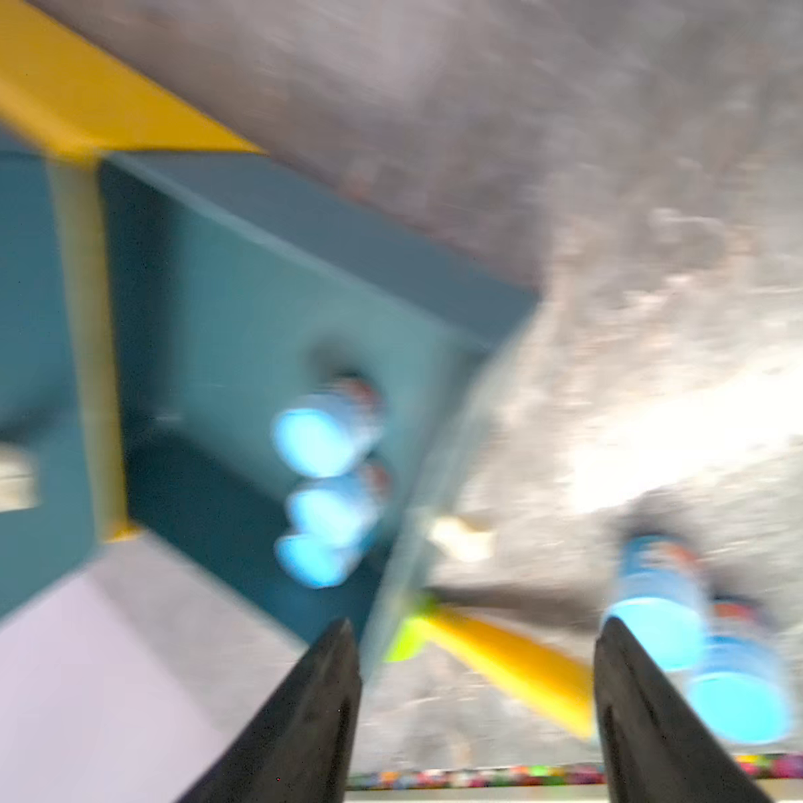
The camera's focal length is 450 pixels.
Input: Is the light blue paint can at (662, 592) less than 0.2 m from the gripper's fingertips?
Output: yep
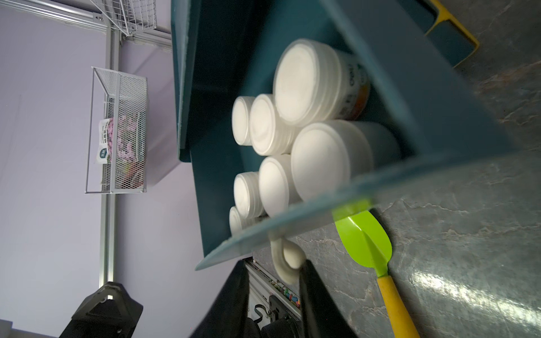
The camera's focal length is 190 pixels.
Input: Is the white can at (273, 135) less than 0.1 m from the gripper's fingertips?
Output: yep
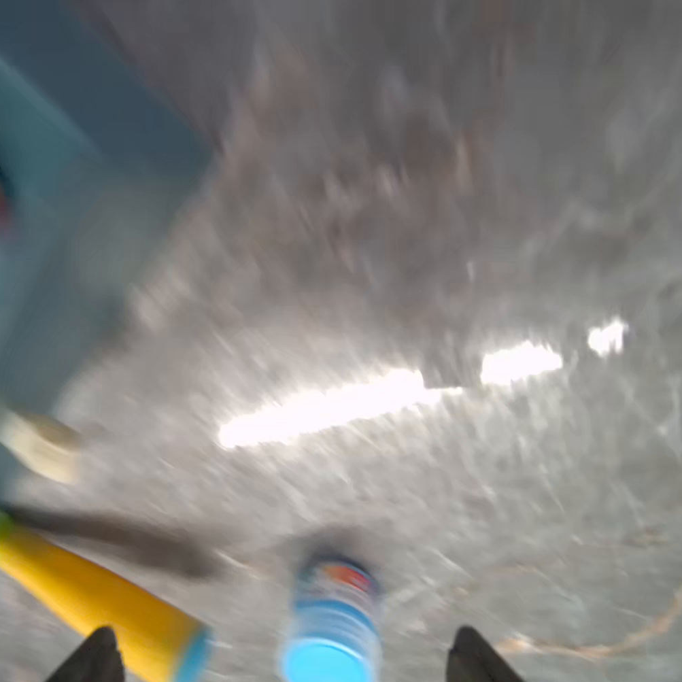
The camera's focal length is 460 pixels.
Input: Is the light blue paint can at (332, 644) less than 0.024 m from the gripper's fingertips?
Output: nope
